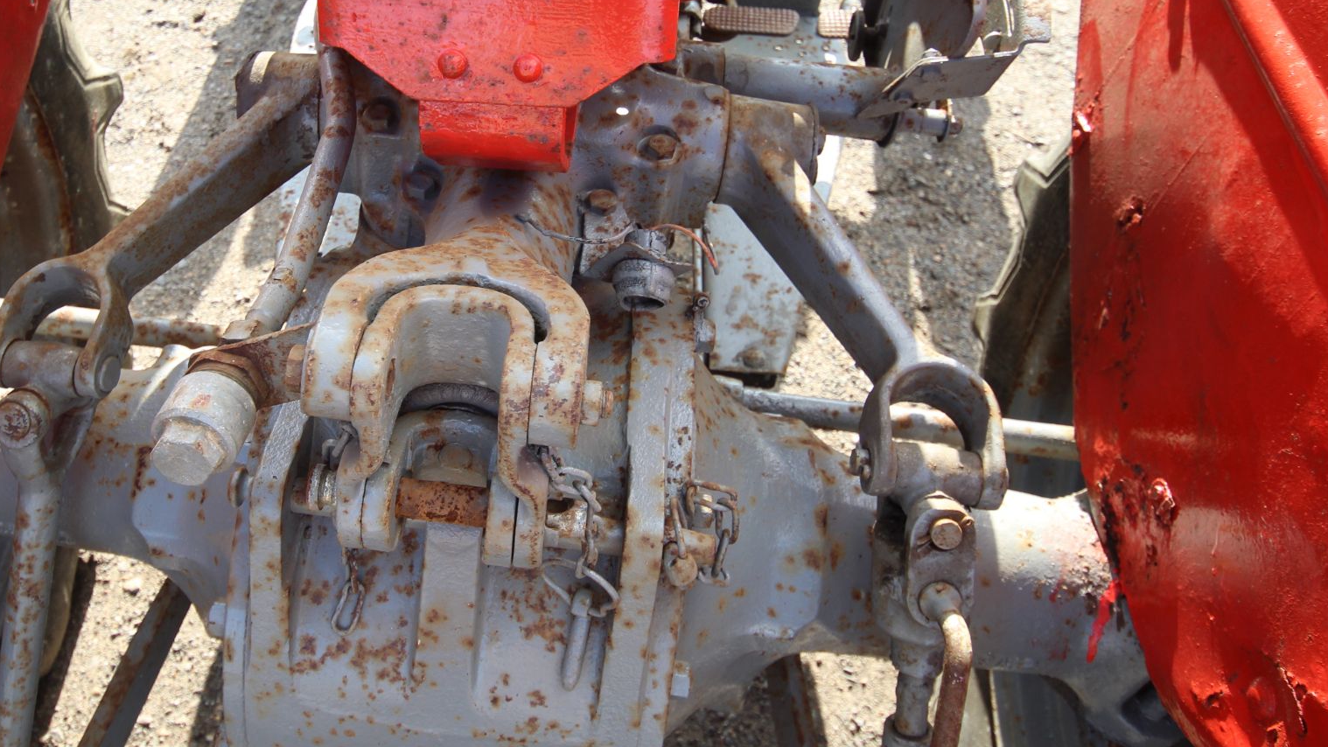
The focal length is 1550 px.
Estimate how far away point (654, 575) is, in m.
0.872
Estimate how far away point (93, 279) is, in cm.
95.1
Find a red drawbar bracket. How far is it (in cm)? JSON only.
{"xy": [493, 24], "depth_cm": 85.5}
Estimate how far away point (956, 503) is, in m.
0.890
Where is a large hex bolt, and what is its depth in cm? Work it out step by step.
Position in the image: (202, 425)
Edges: (167, 478), (236, 369)
Size in the image = √((236 − 167)² + (478 − 369)²) = 129 px
Actual size ≈ 6.5 cm
Depth = focal length × actual size / size in the image = 1550 × 6.5 / 129 = 78.1 cm
